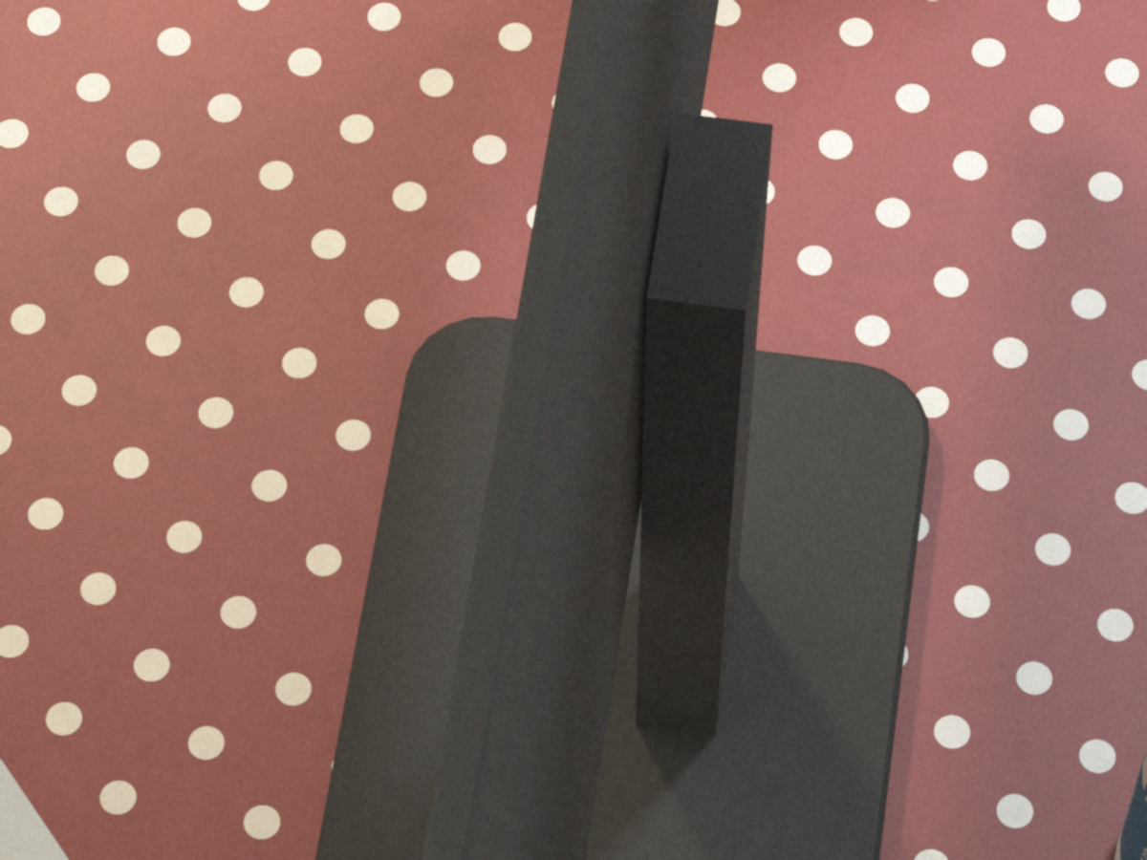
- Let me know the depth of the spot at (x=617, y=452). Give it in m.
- Approximately 1.01 m.
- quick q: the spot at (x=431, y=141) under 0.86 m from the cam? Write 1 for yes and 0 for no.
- 0
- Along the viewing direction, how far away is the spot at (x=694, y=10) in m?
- 1.10 m.
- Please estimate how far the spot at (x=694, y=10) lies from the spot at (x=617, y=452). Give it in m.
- Roughly 0.15 m in a straight line.
